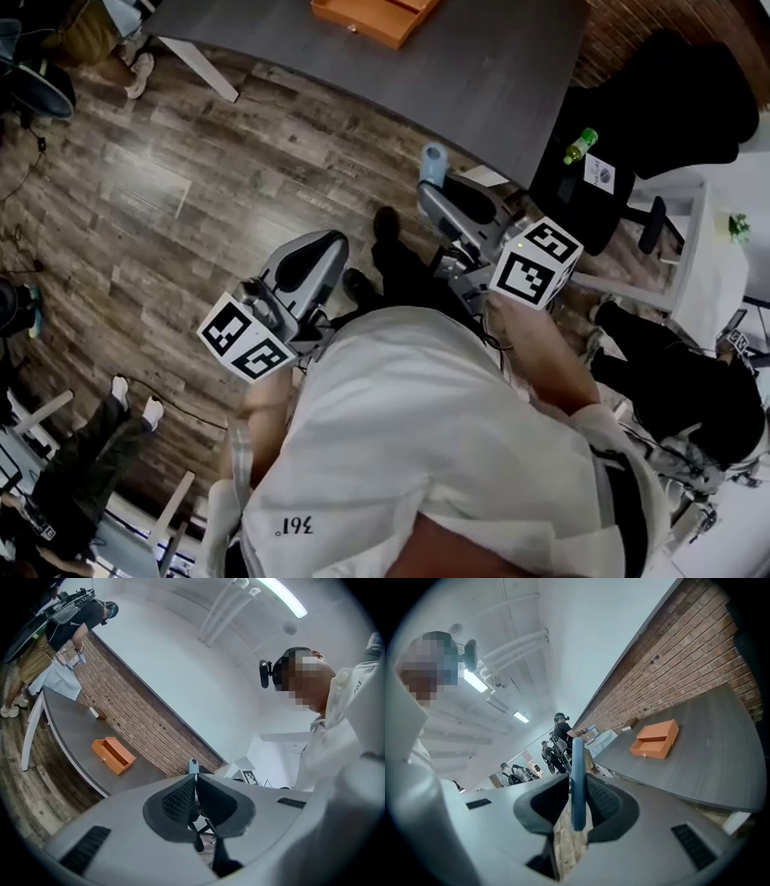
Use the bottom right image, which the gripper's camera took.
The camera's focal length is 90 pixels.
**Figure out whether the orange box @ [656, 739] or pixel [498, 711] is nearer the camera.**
orange box @ [656, 739]

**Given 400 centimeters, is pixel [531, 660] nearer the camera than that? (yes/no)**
yes

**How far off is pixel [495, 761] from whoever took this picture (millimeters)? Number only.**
3666

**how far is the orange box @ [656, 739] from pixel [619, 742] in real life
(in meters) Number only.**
0.461

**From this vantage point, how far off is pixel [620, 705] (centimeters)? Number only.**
117.3

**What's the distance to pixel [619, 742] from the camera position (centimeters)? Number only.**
89.3

